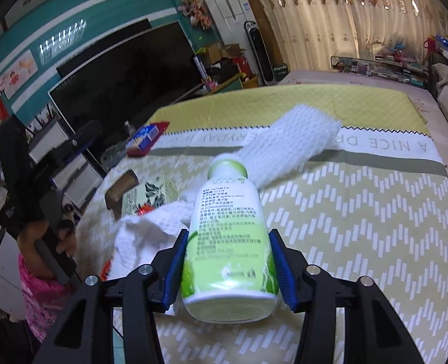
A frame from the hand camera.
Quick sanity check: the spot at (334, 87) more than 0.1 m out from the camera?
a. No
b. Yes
b. Yes
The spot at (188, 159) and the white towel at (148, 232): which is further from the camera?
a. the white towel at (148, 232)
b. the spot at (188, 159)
b. the spot at (188, 159)
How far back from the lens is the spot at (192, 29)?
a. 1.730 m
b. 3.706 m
a. 1.730 m
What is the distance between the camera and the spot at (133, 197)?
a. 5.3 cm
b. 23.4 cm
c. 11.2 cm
b. 23.4 cm
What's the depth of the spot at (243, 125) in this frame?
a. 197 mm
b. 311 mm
b. 311 mm
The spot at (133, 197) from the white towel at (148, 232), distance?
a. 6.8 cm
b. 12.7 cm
b. 12.7 cm
